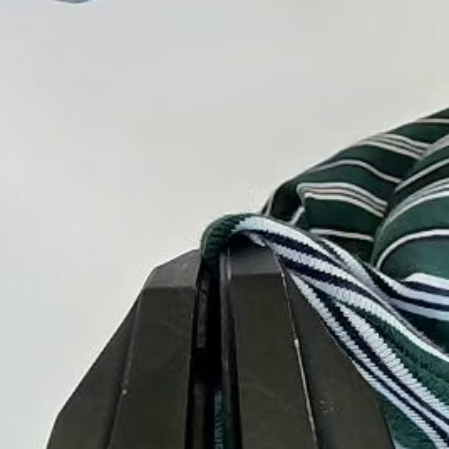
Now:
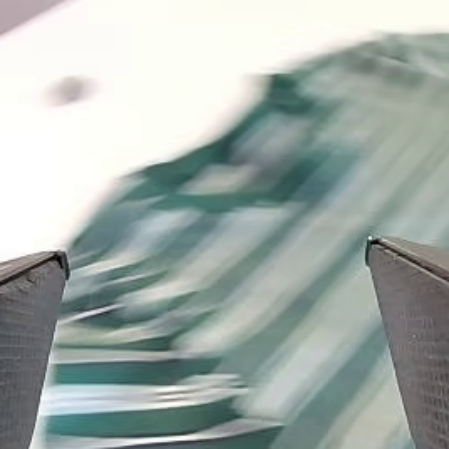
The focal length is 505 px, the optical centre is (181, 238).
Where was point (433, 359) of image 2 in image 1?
on the gripper
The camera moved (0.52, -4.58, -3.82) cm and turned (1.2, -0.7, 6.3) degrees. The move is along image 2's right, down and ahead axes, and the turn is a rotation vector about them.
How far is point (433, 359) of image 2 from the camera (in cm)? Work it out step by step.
In image 1: it moves with the camera, so can't triangulate
Estimated depth ≈ 7.6 cm
